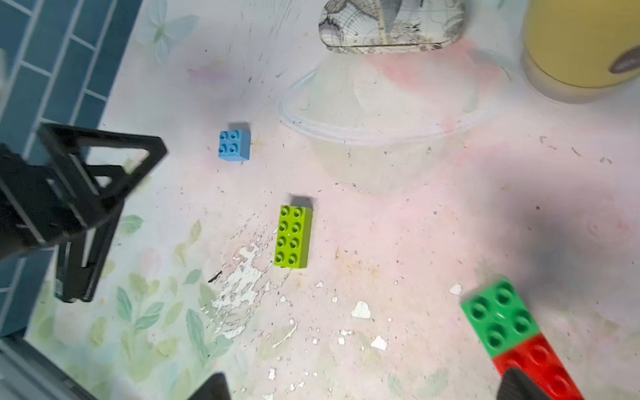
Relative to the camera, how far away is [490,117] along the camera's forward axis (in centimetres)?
31.7

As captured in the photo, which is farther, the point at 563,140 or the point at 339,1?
the point at 339,1

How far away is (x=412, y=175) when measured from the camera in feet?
1.13

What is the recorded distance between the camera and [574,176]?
27.9 cm

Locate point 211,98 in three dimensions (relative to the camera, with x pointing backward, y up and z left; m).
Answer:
(-0.476, 0.133, 0.148)

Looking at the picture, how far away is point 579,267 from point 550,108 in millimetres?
144

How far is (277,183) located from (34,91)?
0.41m

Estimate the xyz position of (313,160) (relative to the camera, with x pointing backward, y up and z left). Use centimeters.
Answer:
(-39.7, 4.4, 0.4)

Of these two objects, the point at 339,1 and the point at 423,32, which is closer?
the point at 423,32

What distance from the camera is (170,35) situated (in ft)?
1.73

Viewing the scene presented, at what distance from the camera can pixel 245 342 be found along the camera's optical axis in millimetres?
399

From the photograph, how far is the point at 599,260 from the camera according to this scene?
0.26 meters

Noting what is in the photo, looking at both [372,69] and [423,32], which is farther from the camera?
[372,69]

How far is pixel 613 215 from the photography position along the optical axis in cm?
26.2

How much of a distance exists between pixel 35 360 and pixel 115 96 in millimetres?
389

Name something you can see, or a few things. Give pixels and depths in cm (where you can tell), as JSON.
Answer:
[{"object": "clear plastic lid", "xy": [381, 119]}, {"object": "loose lime oblong brick", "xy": [293, 237], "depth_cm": 37.0}]

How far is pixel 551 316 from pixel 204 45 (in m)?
0.54

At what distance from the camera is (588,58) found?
8.41 inches
